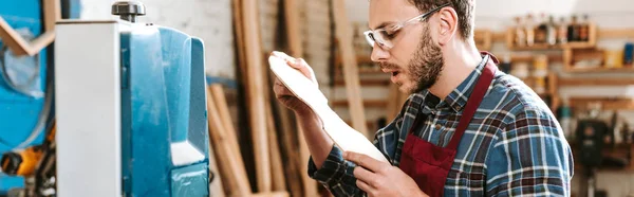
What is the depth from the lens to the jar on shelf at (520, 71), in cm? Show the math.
Edges: (510, 71), (529, 71)
True size across the line of sight ≈ 17.1 cm
Size in pixels = 529 − 510 = 19 px
Focal length ≈ 680 px
Distance = focal length × true size ÷ size in pixels = 680 × 17.1 ÷ 19 = 612.0 cm
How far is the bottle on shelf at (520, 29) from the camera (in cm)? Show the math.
Edges: (519, 16), (520, 46)
True size across the line of sight ≈ 27.1 cm
Size in pixels = √((520 − 519)² + (46 − 16)²) = 30 px
Distance = focal length × true size ÷ size in pixels = 680 × 27.1 ÷ 30 = 614.3 cm
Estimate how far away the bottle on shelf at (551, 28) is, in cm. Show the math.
Edges: (551, 14), (551, 45)
True size across the line of sight ≈ 27.1 cm
Size in pixels = 45 − 14 = 31 px
Distance = focal length × true size ÷ size in pixels = 680 × 27.1 ÷ 31 = 594.5 cm
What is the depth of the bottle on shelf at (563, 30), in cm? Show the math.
Edges: (563, 16), (562, 43)
True size across the line of sight ≈ 24.1 cm
Size in pixels = √((563 − 562)² + (43 − 16)²) = 27 px
Distance = focal length × true size ÷ size in pixels = 680 × 24.1 ÷ 27 = 607.0 cm
